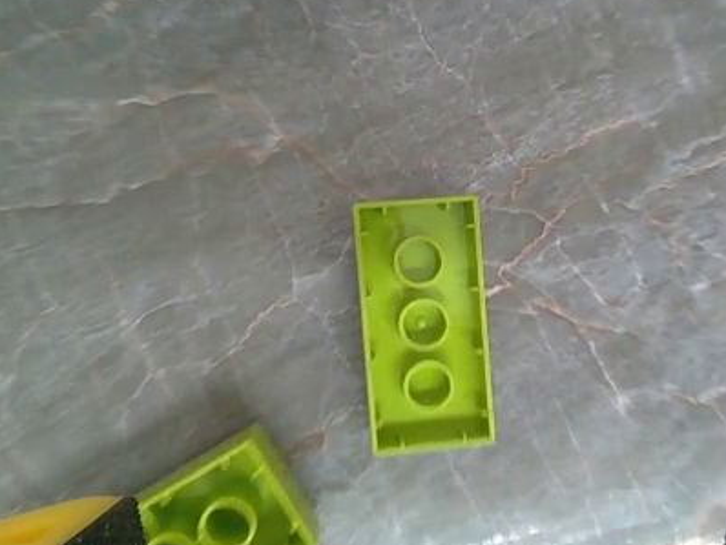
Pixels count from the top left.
Tell me the distance from the viewpoint to the shorter green brick located at column 225, row 531. Measure in cm.
17.8 cm
depth of the spot at column 2, row 170
Measure in cm.
19.0 cm
Between the shorter green brick located at column 225, row 531 and the spot at column 570, row 378, how far is it, in cm?
9.9 cm
Range to the spot at column 570, row 378, in cm?
19.6 cm
How far away does the spot at column 157, row 212 sit from the point where this was shot, in cm?
19.2 cm
Camera-to-spot at column 92, row 237 range, in cm?
19.1 cm
